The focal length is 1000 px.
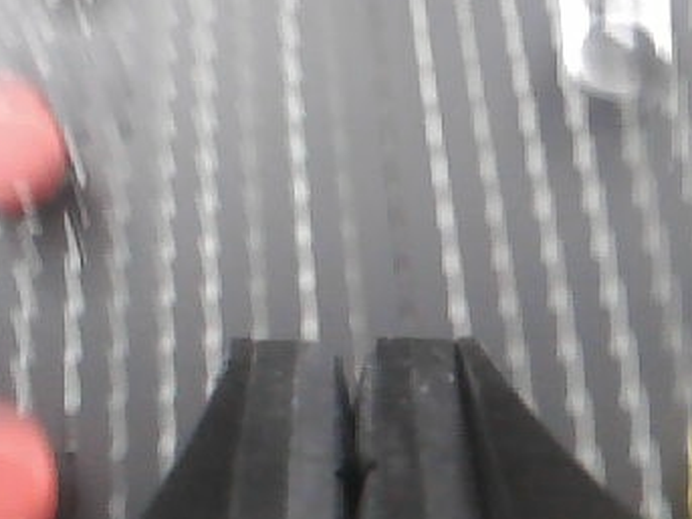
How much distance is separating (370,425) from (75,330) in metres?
0.270

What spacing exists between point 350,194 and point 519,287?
66mm

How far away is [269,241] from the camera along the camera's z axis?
0.348 m

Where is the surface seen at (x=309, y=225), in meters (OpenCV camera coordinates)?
(-0.013, -0.012, 0.347)

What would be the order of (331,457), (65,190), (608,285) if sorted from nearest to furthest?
(331,457) → (608,285) → (65,190)

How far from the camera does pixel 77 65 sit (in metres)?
0.380

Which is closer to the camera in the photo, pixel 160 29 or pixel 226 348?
pixel 226 348

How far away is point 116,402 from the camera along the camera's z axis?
13.40 inches

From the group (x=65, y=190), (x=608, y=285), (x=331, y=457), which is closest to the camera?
(x=331, y=457)

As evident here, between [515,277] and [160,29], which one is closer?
[515,277]

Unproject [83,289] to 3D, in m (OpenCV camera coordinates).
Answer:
(-0.091, 0.010, 0.352)

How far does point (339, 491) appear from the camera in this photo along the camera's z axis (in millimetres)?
88

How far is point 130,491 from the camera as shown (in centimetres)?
33.2

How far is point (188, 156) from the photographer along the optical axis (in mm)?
362

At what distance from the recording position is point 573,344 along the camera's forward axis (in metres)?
0.323

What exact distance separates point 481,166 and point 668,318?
0.078 m

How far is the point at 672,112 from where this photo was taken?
340mm

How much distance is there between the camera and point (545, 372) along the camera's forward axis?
1.057 ft

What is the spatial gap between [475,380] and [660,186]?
0.252 meters

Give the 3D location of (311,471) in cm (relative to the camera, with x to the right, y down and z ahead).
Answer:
(-0.3, 1.8, 8.9)

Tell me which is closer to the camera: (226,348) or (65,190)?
(226,348)

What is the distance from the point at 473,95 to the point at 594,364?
10.2 centimetres

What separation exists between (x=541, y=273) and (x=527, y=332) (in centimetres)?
2.0
